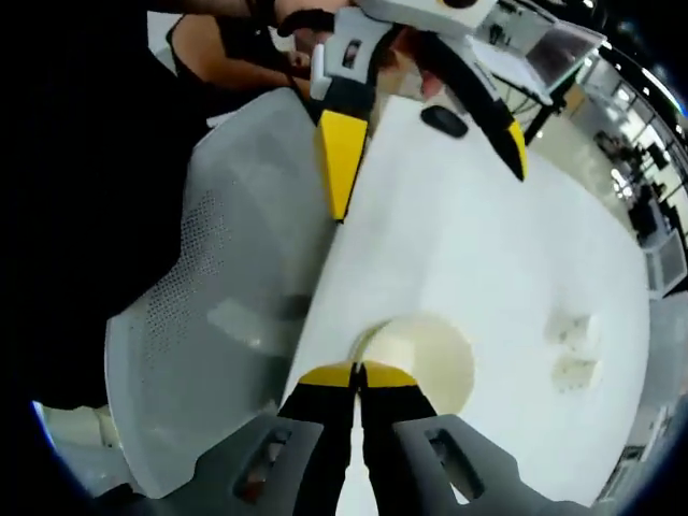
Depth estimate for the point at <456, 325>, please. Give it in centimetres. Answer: 25
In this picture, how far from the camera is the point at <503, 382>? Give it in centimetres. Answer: 22
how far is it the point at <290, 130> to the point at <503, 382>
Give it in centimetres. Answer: 39
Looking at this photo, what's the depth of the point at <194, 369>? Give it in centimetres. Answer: 16
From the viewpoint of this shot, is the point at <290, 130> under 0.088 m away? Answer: No
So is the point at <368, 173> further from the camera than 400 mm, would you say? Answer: No
